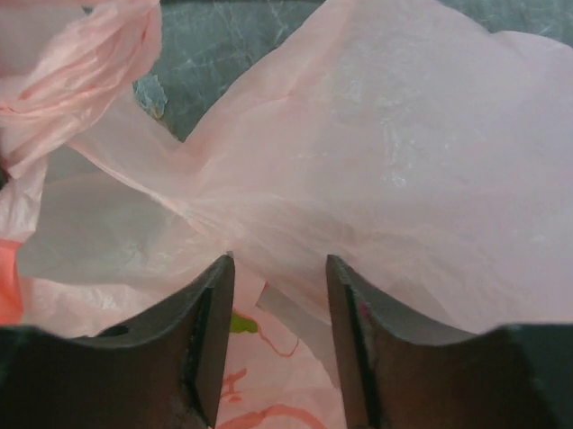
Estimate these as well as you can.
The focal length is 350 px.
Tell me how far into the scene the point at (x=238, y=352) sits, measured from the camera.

17.6 centimetres

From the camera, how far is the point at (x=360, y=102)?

21.3 centimetres

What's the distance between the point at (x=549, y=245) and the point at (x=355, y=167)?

12.9 centimetres

